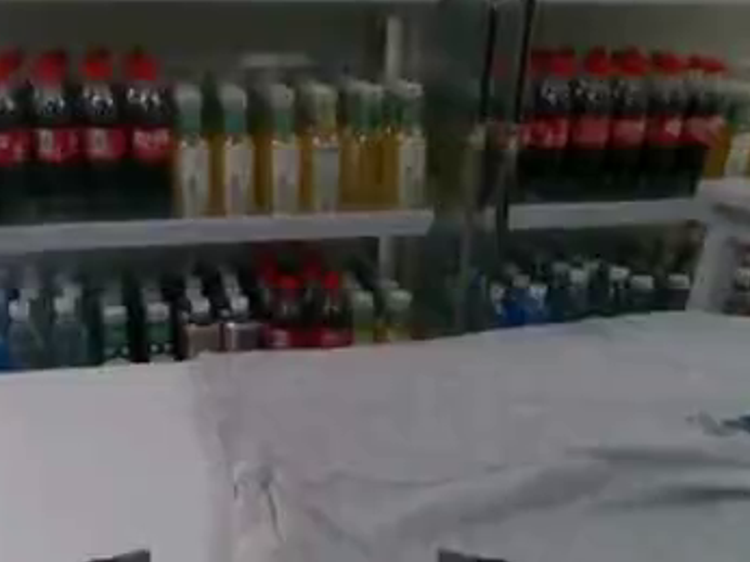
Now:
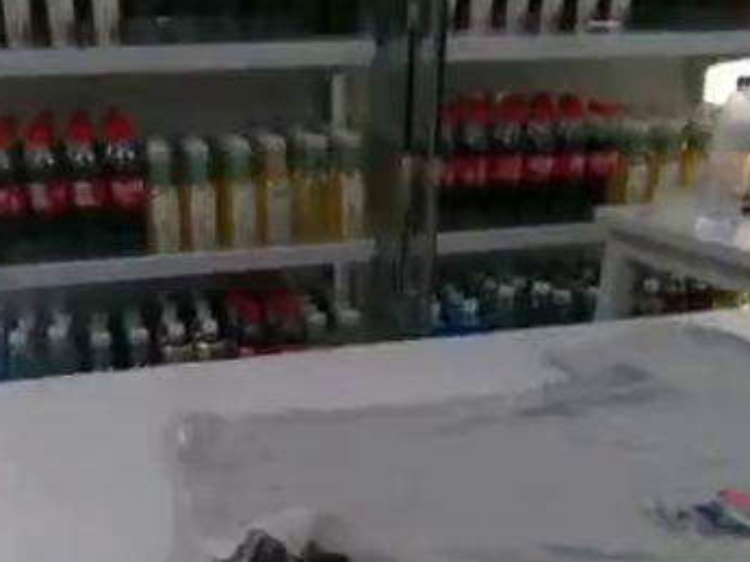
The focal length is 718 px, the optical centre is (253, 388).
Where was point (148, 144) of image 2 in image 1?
[176, 89]
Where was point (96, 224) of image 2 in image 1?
[113, 181]
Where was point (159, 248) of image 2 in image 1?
[185, 211]
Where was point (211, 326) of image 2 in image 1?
[240, 304]
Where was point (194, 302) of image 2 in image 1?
[221, 276]
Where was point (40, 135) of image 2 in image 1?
[51, 74]
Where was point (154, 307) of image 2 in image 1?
[177, 279]
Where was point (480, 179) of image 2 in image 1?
[560, 143]
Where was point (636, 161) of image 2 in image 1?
[740, 129]
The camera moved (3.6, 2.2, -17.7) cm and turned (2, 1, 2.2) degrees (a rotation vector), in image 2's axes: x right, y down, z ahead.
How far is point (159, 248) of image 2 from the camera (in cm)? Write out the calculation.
In image 1: (185, 211)
Lens distortion: small
Without the rotation = (185, 211) rotated by (-2, -1, -2.2) degrees = (167, 240)
Parallax in x = 167 − 159 = 8 px, too small to triangulate
Depth ≈ 133.9 cm
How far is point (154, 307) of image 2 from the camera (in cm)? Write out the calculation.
In image 1: (177, 279)
Lens distortion: small
Without the rotation = (177, 279) rotated by (-2, -1, -2.2) degrees = (161, 308)
Parallax in x = 161 − 154 = 7 px, too small to triangulate
Depth ≈ 154.2 cm
